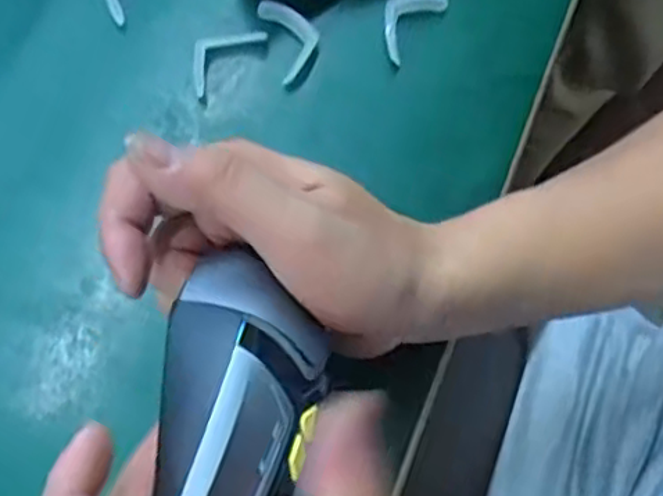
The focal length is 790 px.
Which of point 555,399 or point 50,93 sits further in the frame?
point 555,399

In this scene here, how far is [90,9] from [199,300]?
222 mm

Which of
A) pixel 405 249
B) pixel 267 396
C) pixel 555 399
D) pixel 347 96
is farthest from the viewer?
pixel 555 399

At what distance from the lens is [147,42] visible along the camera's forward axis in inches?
15.93

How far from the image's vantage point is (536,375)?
46.8cm

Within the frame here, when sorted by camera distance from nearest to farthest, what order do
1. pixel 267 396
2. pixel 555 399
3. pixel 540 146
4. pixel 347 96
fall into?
pixel 267 396
pixel 347 96
pixel 555 399
pixel 540 146

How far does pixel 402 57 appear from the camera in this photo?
0.405 metres

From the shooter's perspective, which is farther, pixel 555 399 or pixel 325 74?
pixel 555 399

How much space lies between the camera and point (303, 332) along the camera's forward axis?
26.9 cm

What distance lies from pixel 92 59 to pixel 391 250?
219 millimetres

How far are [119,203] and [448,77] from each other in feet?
0.683

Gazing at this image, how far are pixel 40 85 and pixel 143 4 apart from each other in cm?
6.8

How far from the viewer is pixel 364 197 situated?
28.5cm

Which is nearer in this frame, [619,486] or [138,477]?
[138,477]

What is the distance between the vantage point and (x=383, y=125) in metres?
0.398

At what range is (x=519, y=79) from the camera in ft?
1.358

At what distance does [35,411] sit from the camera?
14.32 inches

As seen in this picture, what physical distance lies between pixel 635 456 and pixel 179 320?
283mm

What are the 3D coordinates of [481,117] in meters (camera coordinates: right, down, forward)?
(0.078, -0.067, 0.408)

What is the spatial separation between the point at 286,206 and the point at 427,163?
0.161 metres

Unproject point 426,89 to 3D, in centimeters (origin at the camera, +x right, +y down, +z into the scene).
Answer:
(4.9, -8.1, 40.5)

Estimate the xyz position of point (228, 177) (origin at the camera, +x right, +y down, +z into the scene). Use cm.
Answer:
(-3.3, -2.2, 24.9)

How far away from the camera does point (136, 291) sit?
0.262 meters
